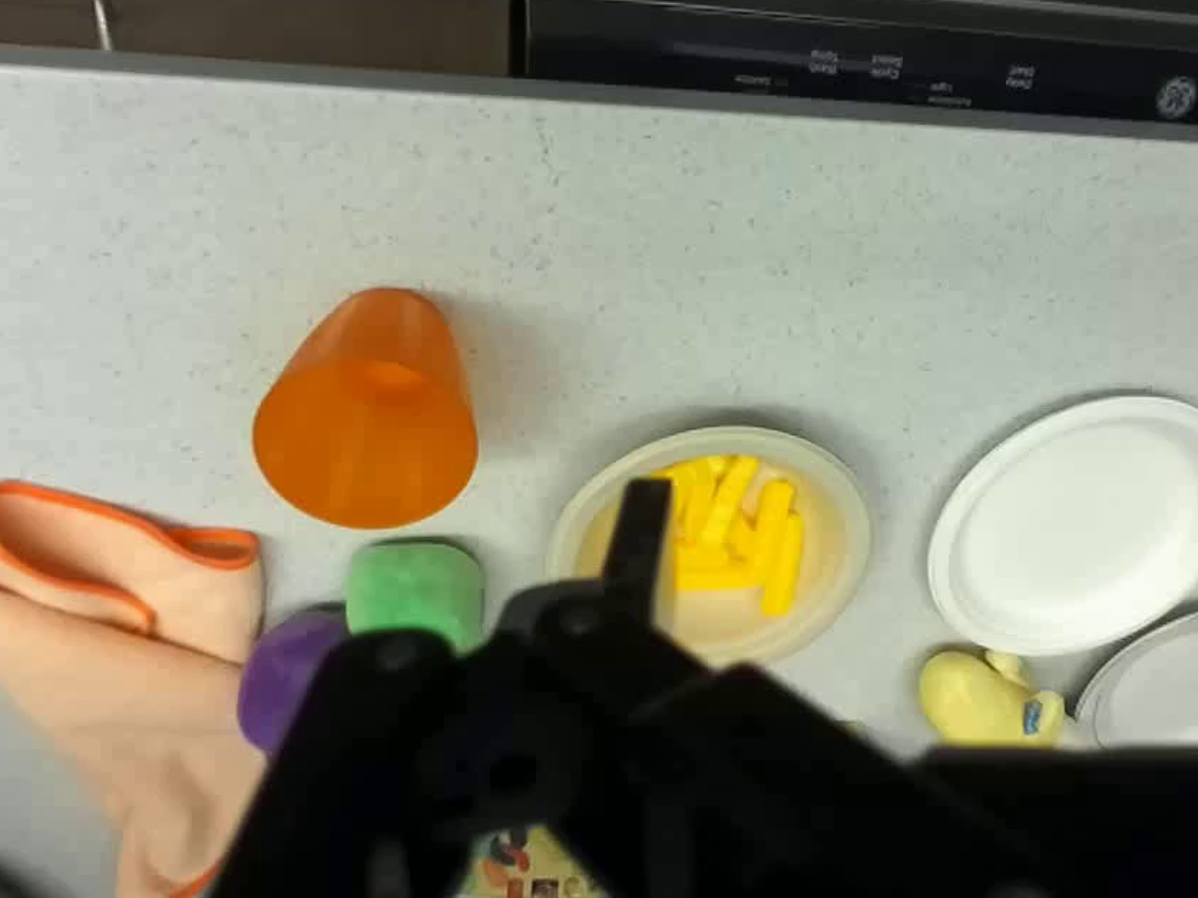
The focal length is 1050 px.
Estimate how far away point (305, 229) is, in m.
0.419
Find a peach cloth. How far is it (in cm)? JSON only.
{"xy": [112, 640], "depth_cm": 48.4}
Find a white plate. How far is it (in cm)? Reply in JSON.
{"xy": [1089, 524], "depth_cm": 58.0}
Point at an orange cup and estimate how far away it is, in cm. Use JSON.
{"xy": [369, 426], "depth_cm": 44.2}
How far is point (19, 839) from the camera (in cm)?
57.1
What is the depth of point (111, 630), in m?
0.486
